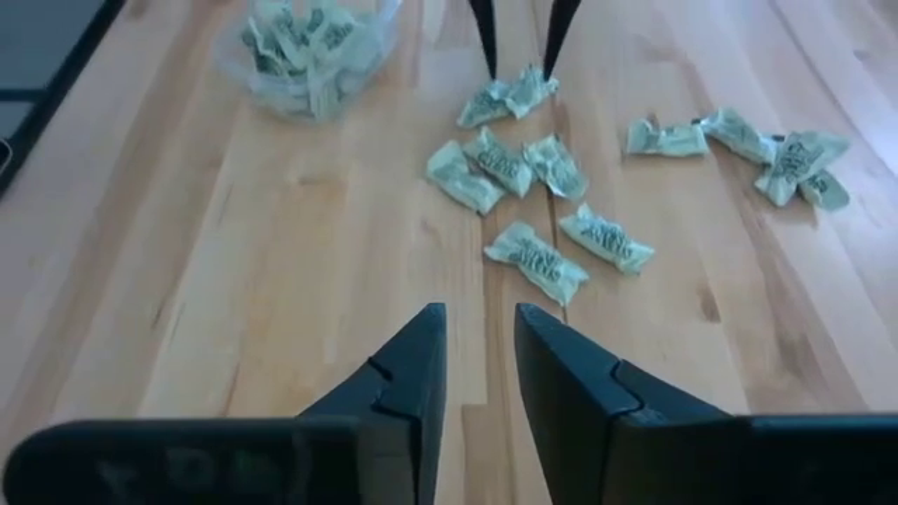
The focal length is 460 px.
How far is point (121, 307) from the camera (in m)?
0.259
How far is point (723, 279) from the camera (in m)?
0.263
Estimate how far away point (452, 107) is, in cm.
33.9
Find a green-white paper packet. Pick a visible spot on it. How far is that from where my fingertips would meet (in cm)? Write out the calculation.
Where the fingertips would meet: at (490, 328), depth ~ 10.9 cm
Green-white paper packet: at (519, 250), depth ~ 27.1 cm
Forward = object depth - fingertip depth = 27.1 - 10.9 = 16.2 cm
Right of the fingertips ~ 3.3 cm
Down from the fingertips ~ -1.9 cm
Total distance = sqrt(forward**2 + right**2 + down**2) = sqrt(16.2**2 + 3.3**2 + (-1.9)**2) = 16.6 cm
